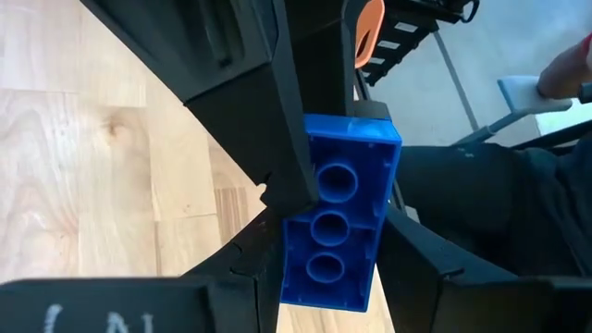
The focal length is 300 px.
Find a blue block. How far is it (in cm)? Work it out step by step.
Location: (331, 235)
Opposite edges: (317, 306), (355, 118)
Size in pixels = sqrt((355 - 317)**2 + (306 - 118)**2) = 192 px
True size ~ 6.4 cm
Distance from the camera = focal length * true size / size in pixels = 300 * 6.4 / 192 = 10.0 cm
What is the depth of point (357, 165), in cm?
8.5
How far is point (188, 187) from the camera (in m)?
0.227
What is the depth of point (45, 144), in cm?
19.9
